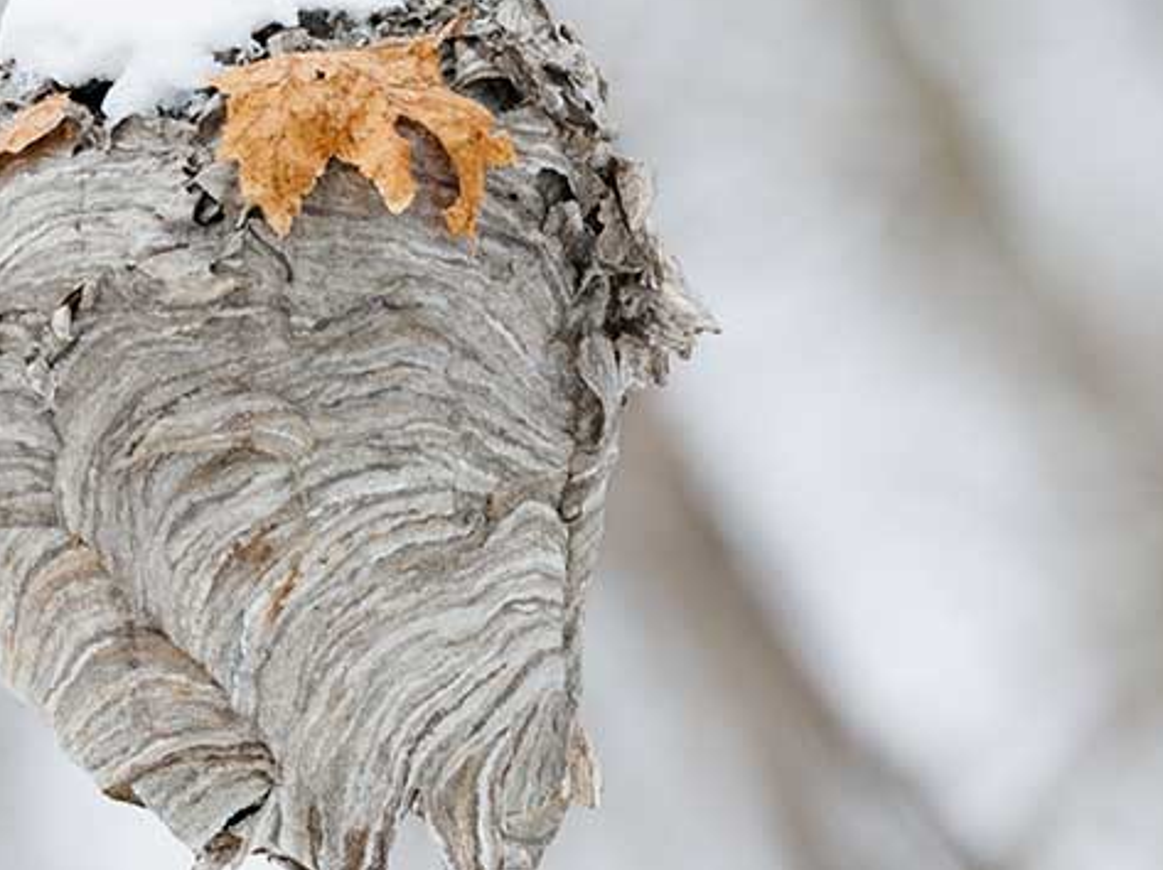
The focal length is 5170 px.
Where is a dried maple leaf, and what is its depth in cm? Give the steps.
Position in the image: (352, 126)
Edges: (224, 119), (507, 141)
Size in pixels = sqrt((507 - 224)**2 + (141 - 119)**2) = 284 px
Real size ~ 7.8 cm
Depth = focal length * real size / size in pixels = 5170 * 7.8 / 284 = 142.0 cm
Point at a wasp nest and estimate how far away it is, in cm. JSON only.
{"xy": [274, 428], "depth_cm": 145.4}
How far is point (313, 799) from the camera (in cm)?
144.6
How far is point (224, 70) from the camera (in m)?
1.442
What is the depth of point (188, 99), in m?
1.440
